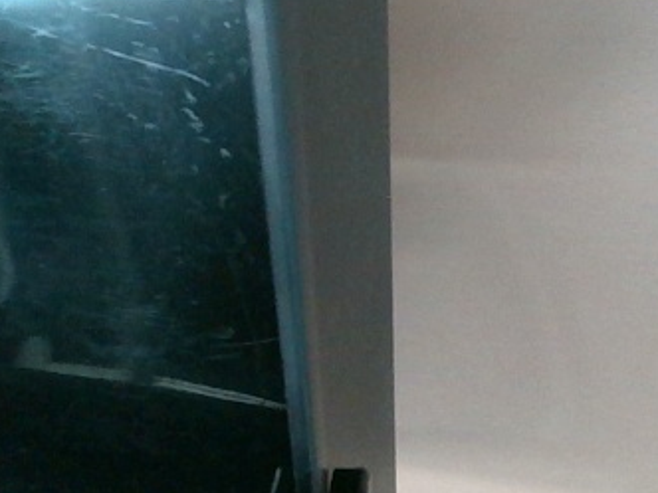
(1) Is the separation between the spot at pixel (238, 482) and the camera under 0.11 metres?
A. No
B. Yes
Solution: A
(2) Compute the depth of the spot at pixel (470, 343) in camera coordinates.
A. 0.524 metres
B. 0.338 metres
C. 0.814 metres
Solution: B
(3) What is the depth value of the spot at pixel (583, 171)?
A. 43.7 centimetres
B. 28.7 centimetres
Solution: B
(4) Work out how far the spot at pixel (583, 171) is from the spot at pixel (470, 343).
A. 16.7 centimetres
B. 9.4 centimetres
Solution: B
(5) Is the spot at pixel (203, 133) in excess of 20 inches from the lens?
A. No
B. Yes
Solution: A
